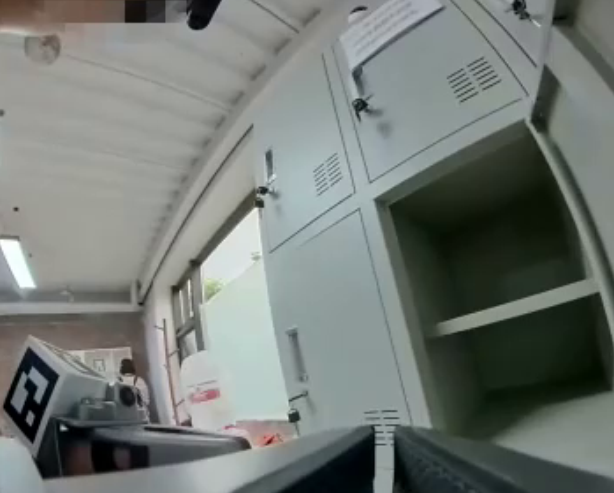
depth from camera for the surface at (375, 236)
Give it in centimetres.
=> Its depth is about 39.8 cm.
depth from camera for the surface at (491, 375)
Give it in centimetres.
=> Its depth is about 46.5 cm.
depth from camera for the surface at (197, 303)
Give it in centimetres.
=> Its depth is about 321.4 cm.
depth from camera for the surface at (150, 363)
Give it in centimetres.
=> Its depth is about 390.4 cm.
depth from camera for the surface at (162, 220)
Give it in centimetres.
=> Its depth is about 310.6 cm.
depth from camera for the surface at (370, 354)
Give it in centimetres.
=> Its depth is about 36.9 cm.
